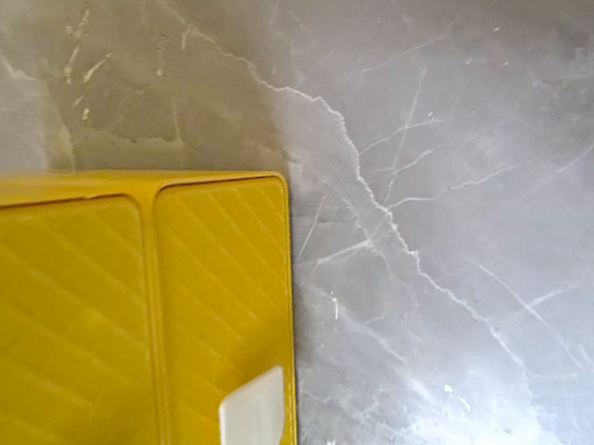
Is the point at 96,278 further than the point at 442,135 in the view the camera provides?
No

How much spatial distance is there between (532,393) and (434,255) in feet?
0.190

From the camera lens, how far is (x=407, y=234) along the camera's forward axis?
192mm

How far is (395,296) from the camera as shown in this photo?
0.653 ft

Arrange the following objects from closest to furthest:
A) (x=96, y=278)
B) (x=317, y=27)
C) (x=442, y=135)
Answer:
(x=96, y=278) → (x=442, y=135) → (x=317, y=27)

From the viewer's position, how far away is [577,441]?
0.167m

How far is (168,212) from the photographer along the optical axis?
16.4 cm

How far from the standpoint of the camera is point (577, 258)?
158 mm

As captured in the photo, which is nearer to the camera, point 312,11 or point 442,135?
point 442,135

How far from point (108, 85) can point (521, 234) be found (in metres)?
0.232

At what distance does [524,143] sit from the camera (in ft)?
0.533

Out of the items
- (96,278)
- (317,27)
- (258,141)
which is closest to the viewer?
(96,278)

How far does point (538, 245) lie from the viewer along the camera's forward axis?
0.540ft

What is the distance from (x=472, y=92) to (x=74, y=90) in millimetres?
238

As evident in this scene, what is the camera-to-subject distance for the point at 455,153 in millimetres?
176

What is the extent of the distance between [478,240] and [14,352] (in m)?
0.149

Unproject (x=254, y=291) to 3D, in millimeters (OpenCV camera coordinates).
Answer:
(-16, 26, 201)

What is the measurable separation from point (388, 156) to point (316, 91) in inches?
1.67

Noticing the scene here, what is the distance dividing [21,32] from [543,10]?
12.32 inches

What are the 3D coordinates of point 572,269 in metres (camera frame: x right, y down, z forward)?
(0.094, 0.015, 0.160)

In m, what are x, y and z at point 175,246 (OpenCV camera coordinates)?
(-0.040, 0.007, 0.167)

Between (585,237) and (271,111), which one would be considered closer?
(585,237)

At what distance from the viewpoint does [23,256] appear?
12.8 cm
